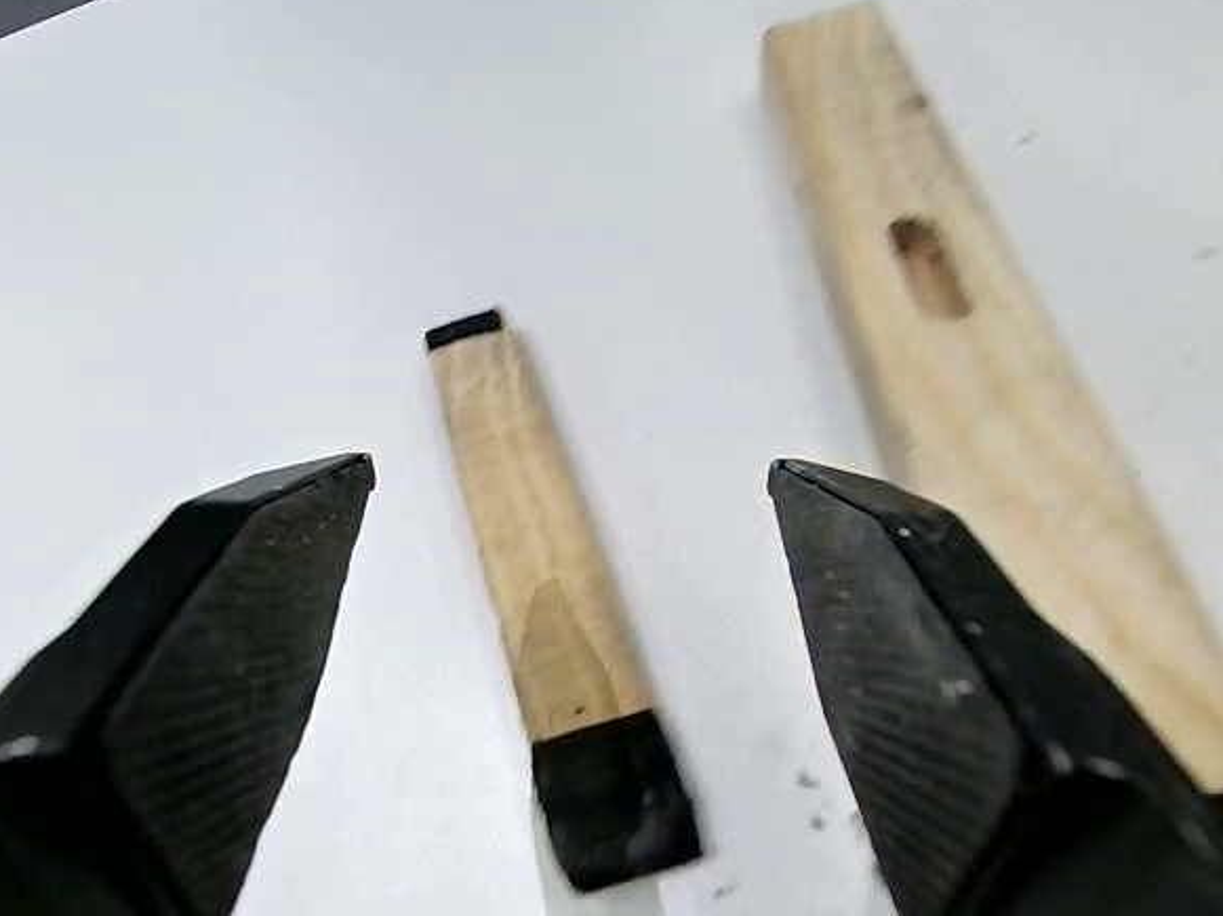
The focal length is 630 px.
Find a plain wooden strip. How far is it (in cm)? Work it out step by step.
Position in the image: (990, 426)
Opposite edges: (890, 469), (1074, 371)
Size in pixels = sqrt((1074 - 890)**2 + (469 - 371)**2) = 208 px
True size ~ 4.5 cm
Distance from the camera = focal length * true size / size in pixels = 630 * 4.5 / 208 = 13.6 cm
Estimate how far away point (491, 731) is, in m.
0.140
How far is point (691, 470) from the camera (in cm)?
15.9
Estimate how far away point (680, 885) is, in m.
0.124
